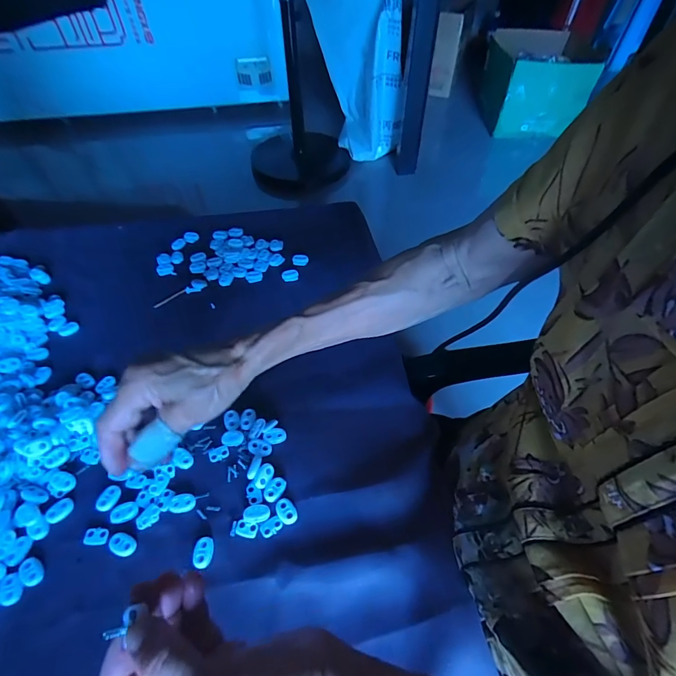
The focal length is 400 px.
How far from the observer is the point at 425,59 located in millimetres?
1346

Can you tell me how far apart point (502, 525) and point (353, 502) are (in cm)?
12.2

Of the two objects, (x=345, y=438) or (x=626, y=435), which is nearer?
(x=626, y=435)

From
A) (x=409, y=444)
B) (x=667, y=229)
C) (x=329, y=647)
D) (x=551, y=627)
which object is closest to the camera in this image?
(x=667, y=229)

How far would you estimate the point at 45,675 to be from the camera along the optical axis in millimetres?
277

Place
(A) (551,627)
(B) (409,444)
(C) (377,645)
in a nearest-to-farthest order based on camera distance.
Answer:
(A) (551,627), (C) (377,645), (B) (409,444)

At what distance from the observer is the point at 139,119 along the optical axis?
5.987ft

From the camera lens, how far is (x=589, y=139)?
0.737 feet

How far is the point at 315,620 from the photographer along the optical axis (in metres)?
0.298

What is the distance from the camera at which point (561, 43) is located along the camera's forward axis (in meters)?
1.749

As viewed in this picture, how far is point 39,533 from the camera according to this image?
333mm

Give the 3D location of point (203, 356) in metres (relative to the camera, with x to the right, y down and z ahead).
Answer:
(-0.094, 0.013, 0.276)

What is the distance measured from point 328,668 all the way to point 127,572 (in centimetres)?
21.0

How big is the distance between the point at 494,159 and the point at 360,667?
79.22 inches

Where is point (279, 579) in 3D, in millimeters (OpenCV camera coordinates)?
(-45, 188, 308)

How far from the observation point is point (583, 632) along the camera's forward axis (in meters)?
0.232

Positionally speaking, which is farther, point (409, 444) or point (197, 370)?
point (409, 444)

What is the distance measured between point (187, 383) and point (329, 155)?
1.648 metres

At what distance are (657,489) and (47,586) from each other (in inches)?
16.53

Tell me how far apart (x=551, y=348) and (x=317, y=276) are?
345mm

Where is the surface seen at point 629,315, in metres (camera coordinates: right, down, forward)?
(0.153, -0.012, 0.208)

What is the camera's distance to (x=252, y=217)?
616mm

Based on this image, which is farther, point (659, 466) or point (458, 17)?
point (458, 17)
